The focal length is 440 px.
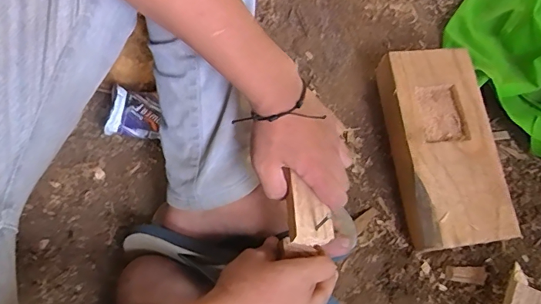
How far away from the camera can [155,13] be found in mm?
328

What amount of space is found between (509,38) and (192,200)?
1.750ft

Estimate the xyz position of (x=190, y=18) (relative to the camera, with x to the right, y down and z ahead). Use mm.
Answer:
(-59, -99, 324)

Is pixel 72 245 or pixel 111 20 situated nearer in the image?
pixel 111 20

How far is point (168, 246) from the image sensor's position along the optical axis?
475 mm

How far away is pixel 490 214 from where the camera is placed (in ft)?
1.752

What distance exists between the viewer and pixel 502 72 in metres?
0.631

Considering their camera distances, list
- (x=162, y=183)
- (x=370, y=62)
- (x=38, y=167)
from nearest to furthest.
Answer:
(x=38, y=167)
(x=162, y=183)
(x=370, y=62)

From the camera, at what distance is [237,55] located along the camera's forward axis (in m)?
0.345

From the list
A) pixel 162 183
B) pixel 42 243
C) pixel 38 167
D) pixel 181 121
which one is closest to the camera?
pixel 38 167

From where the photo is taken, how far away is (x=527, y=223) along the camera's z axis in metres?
0.594

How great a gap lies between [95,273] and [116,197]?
0.316 feet

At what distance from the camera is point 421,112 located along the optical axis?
58.7cm

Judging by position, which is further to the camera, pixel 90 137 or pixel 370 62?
pixel 370 62

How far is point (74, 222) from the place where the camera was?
524mm

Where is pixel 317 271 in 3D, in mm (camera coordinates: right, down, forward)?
(43, 110, 404)

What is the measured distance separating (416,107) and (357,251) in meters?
0.206

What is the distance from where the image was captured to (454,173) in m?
0.550

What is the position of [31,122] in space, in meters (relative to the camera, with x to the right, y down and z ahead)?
(-0.175, -0.022, 0.319)

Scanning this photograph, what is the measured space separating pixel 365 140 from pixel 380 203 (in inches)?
3.68

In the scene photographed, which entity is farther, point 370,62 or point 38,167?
point 370,62

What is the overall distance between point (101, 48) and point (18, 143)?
104mm

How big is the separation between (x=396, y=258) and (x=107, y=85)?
1.445 ft
